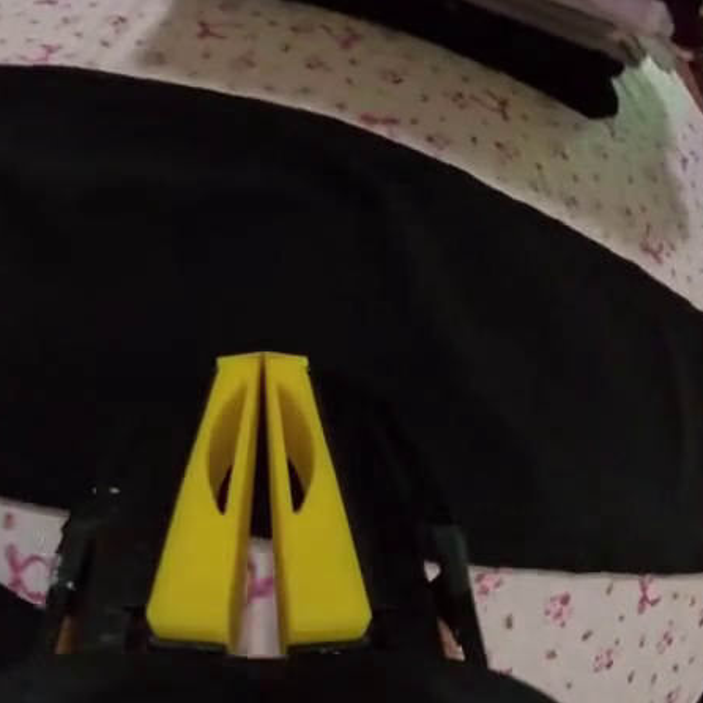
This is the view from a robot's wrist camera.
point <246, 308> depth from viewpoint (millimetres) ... 178
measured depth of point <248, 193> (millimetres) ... 193
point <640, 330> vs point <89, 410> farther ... point <640, 330>
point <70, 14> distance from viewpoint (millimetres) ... 217
